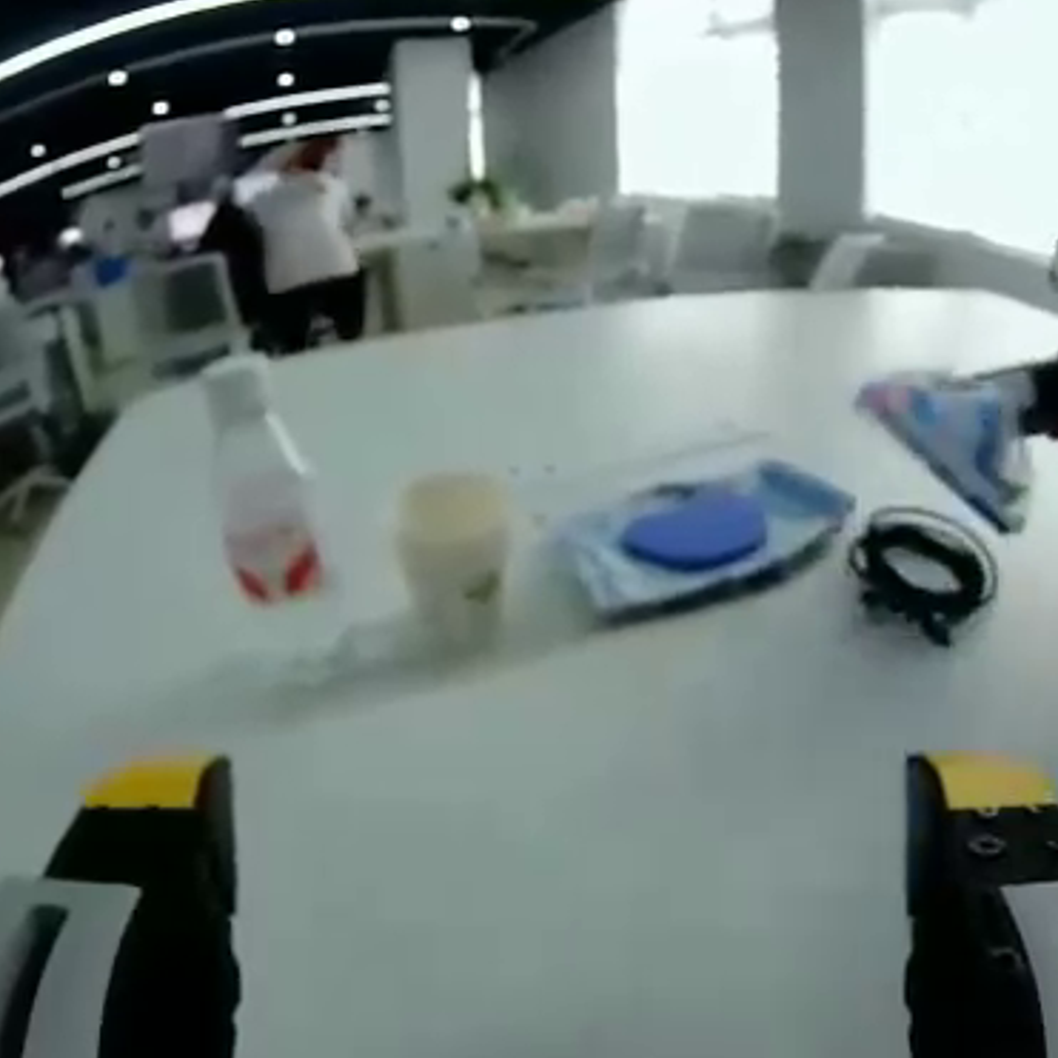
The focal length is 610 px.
Prompt: how far is it the cup near (457, 514) to the bottle near (272, 557)
[cm]
Response: Close to 9.9 cm.

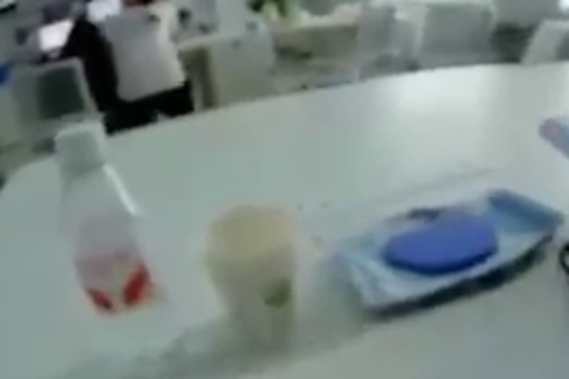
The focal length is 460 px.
Prompt: how far is it the blue disc near (443, 245) to the bottle near (110, 264)
[cm]
Response: Close to 27.3 cm.

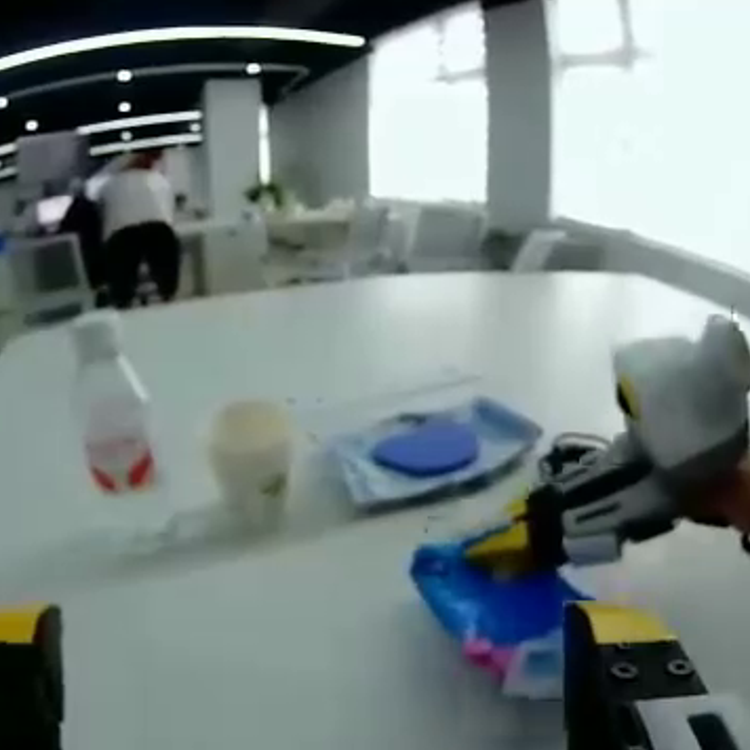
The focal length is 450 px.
Prompt: how far is it the paper cup near (253, 430) to the plastic bottle near (112, 399)
[cm]
Response: Close to 10.5 cm.

